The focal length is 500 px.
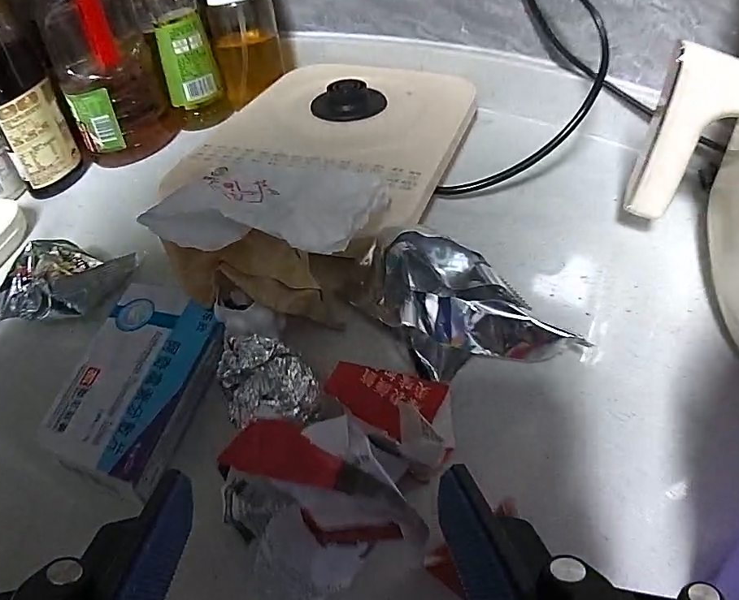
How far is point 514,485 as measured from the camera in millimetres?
188

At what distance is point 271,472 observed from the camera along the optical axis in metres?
0.14

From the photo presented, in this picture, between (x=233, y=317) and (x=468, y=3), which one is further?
(x=468, y=3)

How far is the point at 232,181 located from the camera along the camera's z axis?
0.723 ft

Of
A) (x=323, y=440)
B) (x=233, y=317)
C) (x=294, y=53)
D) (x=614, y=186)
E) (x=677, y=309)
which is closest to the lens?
(x=323, y=440)

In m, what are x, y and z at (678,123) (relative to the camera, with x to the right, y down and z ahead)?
(0.163, -0.095, 0.214)

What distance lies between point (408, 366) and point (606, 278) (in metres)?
0.13

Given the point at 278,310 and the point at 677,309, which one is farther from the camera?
the point at 677,309

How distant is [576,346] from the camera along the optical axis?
0.23 metres

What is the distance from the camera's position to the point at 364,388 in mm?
197

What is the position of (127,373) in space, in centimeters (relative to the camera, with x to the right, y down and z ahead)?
(-11.0, 3.3, 20.8)

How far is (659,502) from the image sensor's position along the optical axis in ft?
0.58

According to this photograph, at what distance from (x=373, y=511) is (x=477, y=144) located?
295mm

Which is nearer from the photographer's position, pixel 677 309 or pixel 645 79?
pixel 677 309

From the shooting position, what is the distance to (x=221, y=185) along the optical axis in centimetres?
21.6

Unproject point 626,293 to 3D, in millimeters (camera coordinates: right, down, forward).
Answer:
(145, -6, 255)

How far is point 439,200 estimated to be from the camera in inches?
12.33

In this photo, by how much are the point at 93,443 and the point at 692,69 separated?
0.33 metres

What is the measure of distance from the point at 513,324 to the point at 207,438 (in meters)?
0.14

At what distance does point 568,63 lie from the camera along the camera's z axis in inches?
13.70

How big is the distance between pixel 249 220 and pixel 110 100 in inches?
9.85

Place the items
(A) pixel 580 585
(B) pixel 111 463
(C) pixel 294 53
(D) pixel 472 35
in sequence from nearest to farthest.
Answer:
(A) pixel 580 585 → (B) pixel 111 463 → (D) pixel 472 35 → (C) pixel 294 53

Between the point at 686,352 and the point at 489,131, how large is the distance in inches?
8.86
